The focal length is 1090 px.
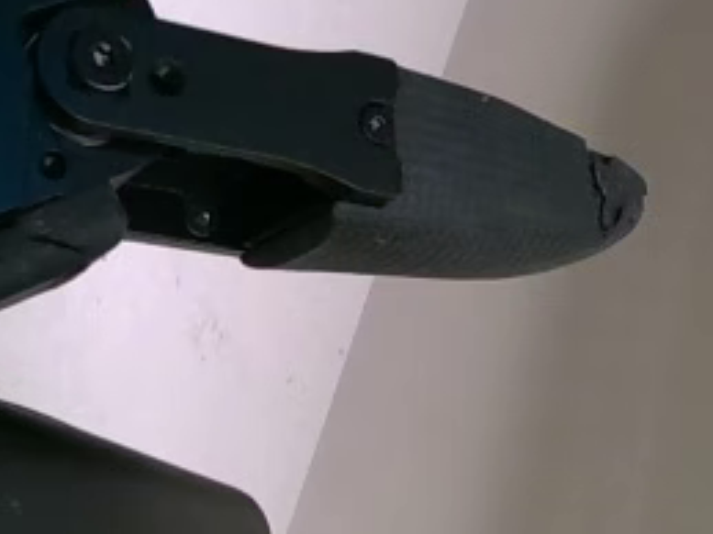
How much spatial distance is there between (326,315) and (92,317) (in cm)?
28.0

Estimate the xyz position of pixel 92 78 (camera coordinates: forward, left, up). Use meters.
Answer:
(0.085, 0.021, 0.015)

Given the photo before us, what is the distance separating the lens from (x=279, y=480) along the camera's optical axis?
639mm

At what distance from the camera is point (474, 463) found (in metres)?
0.894

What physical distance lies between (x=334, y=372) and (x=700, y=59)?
52.6cm

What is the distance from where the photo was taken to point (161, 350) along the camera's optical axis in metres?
0.454

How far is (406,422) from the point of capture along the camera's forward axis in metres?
0.919

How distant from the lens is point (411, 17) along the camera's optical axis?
71.3 cm

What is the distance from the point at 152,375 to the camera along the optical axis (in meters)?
0.453

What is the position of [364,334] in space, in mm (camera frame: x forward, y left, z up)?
(964, -4, -58)

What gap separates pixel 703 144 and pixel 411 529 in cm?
42.0

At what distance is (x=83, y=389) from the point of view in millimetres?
399

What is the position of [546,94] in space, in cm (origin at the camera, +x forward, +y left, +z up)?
(104.3, -17.2, 16.1)

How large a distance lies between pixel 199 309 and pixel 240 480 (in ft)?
0.435

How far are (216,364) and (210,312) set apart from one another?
0.030 metres

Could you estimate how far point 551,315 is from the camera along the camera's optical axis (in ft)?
3.100

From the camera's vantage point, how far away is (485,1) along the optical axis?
110.4 cm
